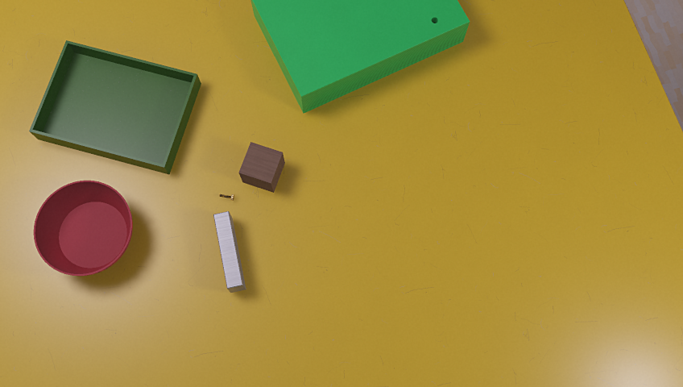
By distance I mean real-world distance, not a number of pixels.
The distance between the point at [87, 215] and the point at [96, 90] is 0.154 metres.
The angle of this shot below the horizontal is 74 deg.
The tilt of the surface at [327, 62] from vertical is 90 deg.
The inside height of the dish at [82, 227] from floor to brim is 0.035 metres.
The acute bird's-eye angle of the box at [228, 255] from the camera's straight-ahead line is 13 deg.
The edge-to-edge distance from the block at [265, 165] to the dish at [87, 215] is 0.124 metres.
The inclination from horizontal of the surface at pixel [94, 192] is 67 deg.
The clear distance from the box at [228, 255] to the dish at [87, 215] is 0.087 metres.
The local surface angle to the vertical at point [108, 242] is 90 deg.
